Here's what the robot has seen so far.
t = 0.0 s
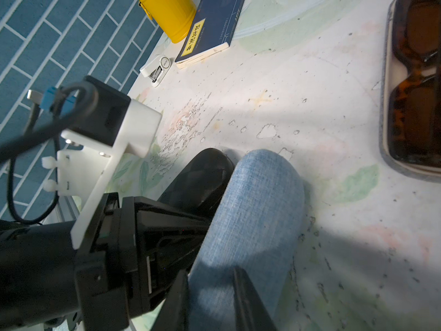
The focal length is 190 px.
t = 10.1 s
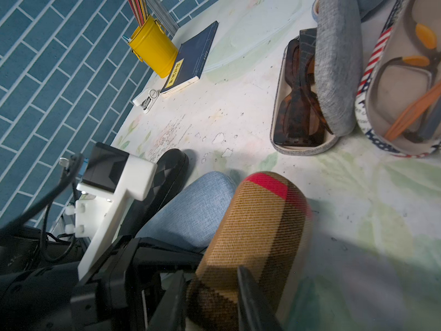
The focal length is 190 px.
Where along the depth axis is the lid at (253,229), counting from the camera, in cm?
9.6 centimeters.
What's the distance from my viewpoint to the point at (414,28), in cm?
14.8 centimeters.
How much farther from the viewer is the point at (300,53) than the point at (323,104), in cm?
8.3 centimeters.
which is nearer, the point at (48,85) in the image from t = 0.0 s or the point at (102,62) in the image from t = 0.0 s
The point at (48,85) in the image from t = 0.0 s.
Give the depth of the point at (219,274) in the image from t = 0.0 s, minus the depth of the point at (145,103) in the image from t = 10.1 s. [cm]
-42.8 centimeters.
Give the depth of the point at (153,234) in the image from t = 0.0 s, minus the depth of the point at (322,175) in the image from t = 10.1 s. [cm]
-4.8 centimeters.
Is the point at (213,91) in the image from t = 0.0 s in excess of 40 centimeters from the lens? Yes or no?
No.
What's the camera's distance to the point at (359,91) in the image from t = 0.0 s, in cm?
17.7 centimeters.
